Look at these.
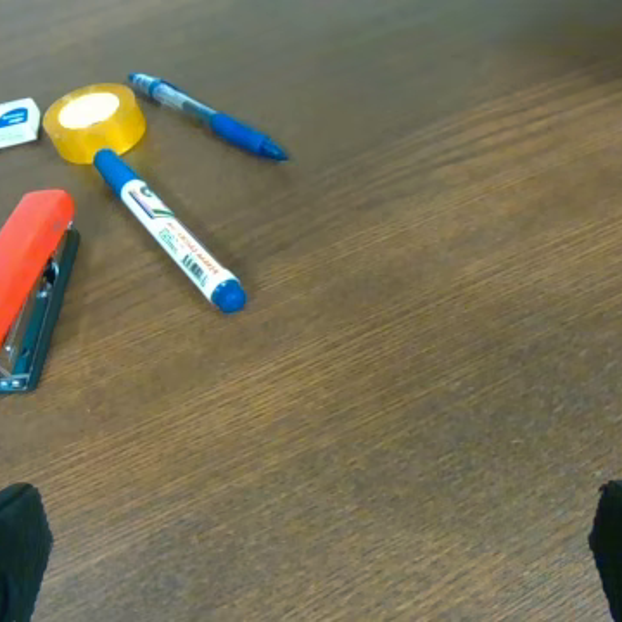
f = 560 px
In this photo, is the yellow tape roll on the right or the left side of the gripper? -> left
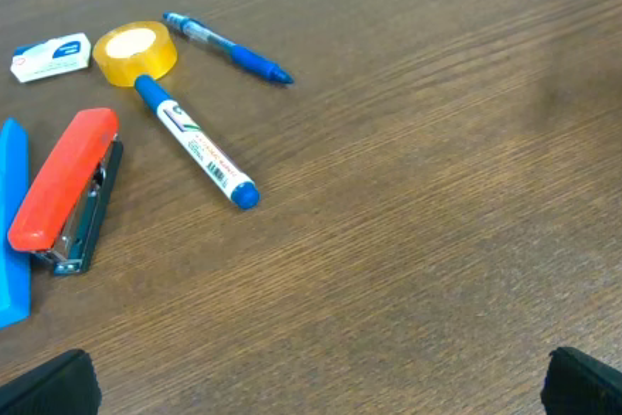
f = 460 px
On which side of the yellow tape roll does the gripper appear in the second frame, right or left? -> right
